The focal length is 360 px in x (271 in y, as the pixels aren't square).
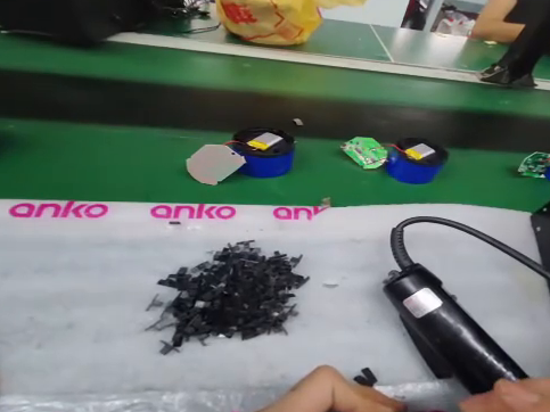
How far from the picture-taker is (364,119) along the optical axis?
542mm

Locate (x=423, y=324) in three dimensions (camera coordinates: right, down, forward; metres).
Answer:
(0.093, 0.099, 0.217)

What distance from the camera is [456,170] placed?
0.377 m

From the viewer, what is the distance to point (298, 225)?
30.3 centimetres

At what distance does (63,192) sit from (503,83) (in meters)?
0.696

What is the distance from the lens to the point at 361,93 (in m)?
0.536

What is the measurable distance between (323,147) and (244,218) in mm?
149

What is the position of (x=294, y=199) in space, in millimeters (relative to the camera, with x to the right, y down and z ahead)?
(21, -9, 361)

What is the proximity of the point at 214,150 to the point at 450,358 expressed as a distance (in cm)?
27.6

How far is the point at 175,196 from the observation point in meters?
0.366

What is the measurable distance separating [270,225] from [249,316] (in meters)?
0.098

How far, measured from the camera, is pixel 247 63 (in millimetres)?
546

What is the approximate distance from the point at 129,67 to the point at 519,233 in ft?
1.907

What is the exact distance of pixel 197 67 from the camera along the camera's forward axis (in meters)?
0.549

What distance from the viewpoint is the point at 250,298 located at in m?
0.246

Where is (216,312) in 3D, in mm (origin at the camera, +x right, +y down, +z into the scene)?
(-34, 86, 237)

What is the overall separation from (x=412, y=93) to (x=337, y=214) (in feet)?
1.253

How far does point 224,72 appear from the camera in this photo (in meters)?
0.549
